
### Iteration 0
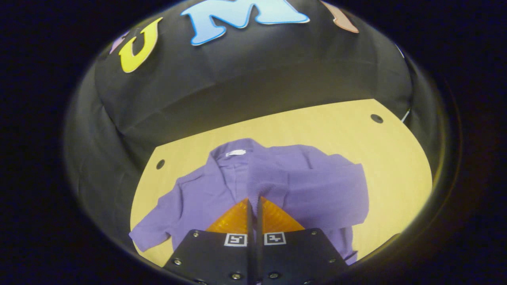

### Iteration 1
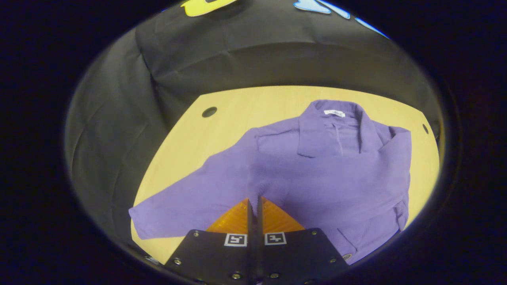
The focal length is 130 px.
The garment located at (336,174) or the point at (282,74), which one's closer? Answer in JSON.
{"result": "garment located at (336,174)"}
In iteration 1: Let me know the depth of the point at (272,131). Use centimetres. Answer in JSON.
{"result_cm": 24.9}
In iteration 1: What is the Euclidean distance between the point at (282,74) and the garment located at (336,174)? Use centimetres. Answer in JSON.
{"result_cm": 37.0}
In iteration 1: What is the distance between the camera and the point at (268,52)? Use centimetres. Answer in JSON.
{"result_cm": 29.1}
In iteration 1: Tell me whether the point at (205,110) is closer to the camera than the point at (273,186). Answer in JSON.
{"result": false}
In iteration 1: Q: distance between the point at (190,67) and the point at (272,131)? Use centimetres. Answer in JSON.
{"result_cm": 46.0}
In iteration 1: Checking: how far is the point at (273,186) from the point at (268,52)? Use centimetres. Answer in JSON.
{"result_cm": 40.7}
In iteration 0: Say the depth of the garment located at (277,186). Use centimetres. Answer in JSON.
{"result_cm": 18.7}
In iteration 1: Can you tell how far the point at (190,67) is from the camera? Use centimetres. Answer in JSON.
{"result_cm": 37.6}
